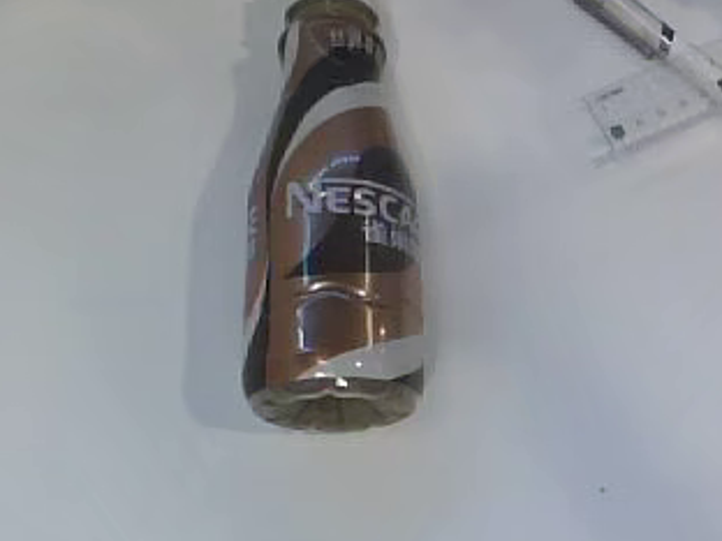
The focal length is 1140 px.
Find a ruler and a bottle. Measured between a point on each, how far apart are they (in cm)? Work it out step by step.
Ruler: at (637, 112), depth ≈ 43.9 cm
Bottle: at (334, 315), depth ≈ 34.8 cm
Offset across the image ≈ 13.1 cm
Depth offset = 43.9 - 34.8 = 9.1 cm
Distance = sqrt(offset across the image^2 + depth offset^2) = sqrt(13.1^2 + 9.1^2) = 16.0 cm
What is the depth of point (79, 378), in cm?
38.6
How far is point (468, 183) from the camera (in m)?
0.429
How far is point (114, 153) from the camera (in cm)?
41.1
